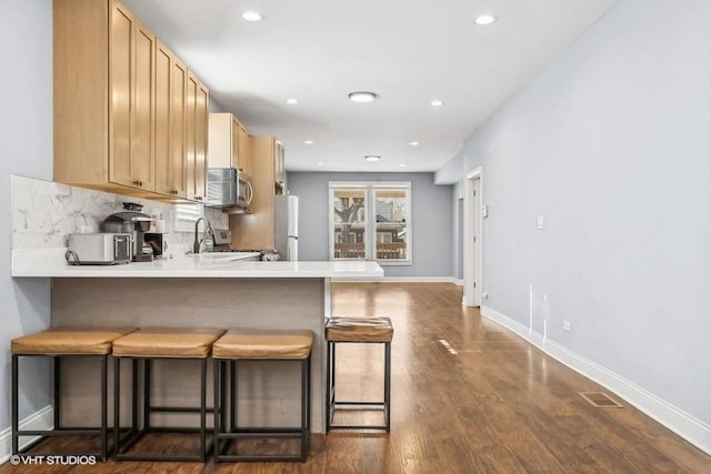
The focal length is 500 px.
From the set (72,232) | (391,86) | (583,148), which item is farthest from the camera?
(391,86)

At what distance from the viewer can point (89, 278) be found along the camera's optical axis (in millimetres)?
2701

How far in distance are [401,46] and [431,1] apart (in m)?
0.81

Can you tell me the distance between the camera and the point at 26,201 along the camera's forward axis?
2555 mm

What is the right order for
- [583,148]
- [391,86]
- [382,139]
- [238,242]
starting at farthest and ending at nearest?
[382,139], [238,242], [391,86], [583,148]

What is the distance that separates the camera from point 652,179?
3.03 meters

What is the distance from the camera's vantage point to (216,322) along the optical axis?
272cm

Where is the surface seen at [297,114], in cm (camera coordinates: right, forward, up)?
(-75, 642, 157)

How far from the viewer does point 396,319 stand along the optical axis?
6.64 metres

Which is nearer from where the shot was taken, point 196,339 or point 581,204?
point 196,339

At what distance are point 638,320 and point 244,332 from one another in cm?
244

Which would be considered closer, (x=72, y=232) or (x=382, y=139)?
(x=72, y=232)

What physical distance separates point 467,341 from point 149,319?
339 centimetres

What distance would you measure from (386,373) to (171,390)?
3.87 feet

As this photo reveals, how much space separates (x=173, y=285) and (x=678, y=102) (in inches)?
118

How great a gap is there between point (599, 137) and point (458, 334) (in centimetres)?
267

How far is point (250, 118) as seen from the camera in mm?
6582

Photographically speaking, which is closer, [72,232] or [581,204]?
[72,232]

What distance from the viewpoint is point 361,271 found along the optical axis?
2.52m

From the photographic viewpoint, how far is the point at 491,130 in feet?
21.1

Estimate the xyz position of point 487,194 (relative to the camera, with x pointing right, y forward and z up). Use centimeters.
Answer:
(174, 660, 56)

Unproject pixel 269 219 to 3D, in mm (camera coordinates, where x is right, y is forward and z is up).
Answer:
(-1095, 6348, 226)

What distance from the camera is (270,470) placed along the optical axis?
2.30 meters
